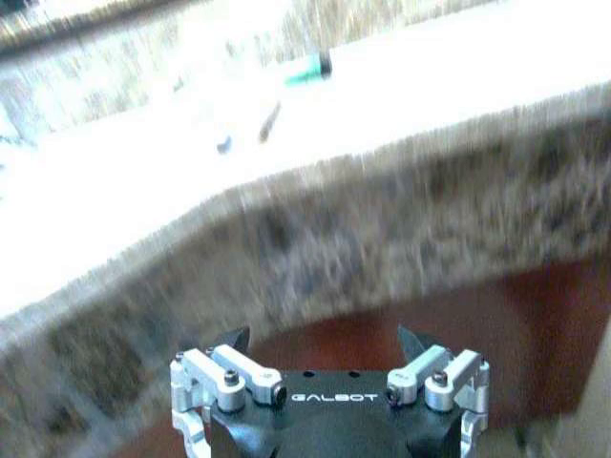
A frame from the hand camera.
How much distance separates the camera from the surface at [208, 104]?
520 millimetres
